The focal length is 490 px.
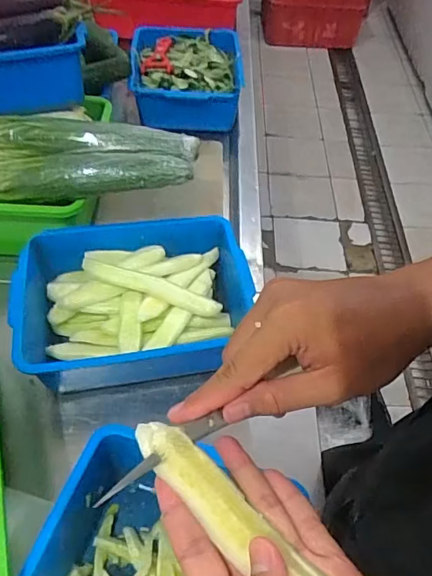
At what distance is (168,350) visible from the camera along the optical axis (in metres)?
0.591

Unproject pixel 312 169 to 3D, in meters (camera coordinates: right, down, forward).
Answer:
(0.475, -0.574, 2.408)

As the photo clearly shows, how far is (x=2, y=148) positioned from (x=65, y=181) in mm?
106

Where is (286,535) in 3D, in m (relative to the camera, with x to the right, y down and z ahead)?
(0.039, 0.138, 0.266)

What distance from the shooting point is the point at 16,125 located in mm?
736

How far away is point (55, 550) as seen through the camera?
0.496 meters

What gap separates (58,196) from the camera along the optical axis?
72.6 cm

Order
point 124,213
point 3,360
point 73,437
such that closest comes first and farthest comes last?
point 73,437 < point 3,360 < point 124,213

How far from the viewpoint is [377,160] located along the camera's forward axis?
253.6cm

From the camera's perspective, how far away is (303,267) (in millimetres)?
2007

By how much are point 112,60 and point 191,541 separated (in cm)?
94.2

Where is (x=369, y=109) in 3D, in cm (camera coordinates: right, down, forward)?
(84.9, -97.4, 270.5)

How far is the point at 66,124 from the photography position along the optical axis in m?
0.740

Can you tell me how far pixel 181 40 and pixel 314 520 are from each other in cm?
110.7

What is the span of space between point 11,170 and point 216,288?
0.336 metres

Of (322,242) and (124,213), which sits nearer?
(124,213)

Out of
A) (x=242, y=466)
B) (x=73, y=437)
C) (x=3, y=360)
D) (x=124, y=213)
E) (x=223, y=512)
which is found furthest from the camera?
(x=124, y=213)

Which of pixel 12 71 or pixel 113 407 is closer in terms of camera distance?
pixel 113 407

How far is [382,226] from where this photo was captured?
2194 mm

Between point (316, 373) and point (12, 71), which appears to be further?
point (12, 71)

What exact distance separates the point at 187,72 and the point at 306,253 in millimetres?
1098

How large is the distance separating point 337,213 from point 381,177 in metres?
0.424

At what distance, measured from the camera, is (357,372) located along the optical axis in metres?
0.287
